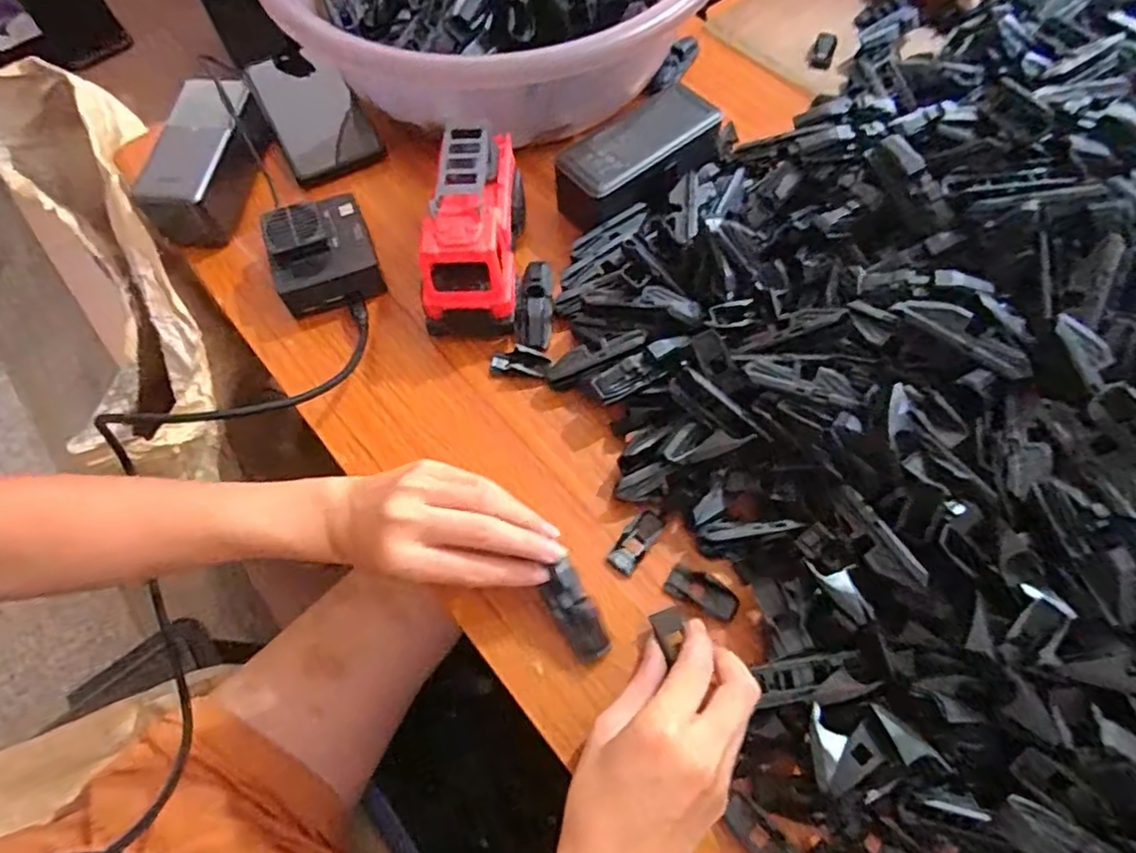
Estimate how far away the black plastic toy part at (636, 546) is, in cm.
38.7
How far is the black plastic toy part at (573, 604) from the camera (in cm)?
35.9
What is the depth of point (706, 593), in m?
0.373
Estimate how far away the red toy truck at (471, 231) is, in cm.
44.1
